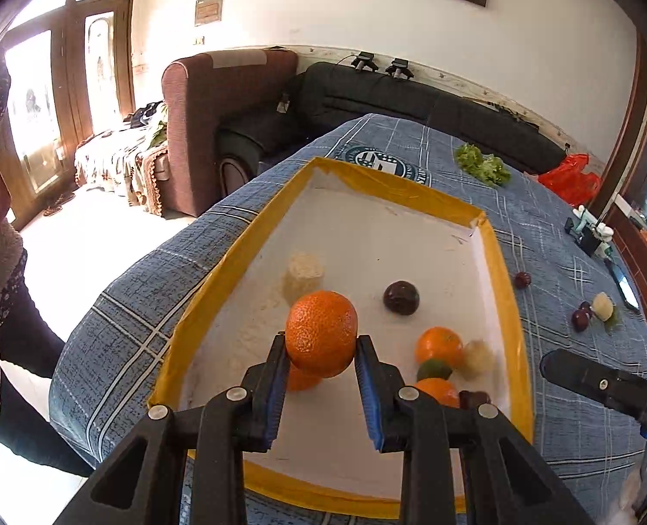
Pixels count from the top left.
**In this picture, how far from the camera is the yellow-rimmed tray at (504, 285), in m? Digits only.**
0.204

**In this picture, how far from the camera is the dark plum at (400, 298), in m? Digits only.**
0.196

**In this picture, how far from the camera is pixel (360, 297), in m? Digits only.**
0.214

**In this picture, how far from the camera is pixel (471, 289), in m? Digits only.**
0.240

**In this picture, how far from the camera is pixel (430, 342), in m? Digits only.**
0.164

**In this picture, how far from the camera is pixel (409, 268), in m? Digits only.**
0.247

